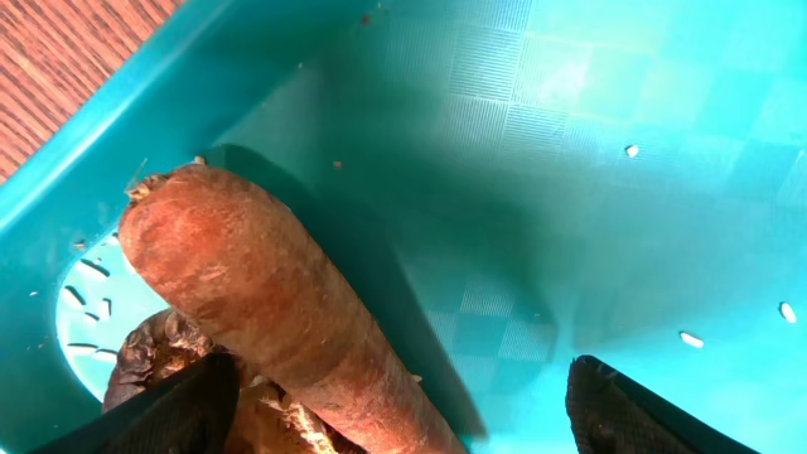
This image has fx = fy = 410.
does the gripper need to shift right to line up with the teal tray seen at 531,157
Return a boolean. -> True
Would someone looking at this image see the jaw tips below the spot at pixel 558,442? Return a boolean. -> False
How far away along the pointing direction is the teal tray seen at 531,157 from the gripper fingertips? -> 13 millimetres
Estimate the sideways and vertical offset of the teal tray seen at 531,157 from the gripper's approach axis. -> 27 millimetres to the right, 48 millimetres up
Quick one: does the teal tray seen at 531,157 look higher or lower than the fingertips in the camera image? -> Higher
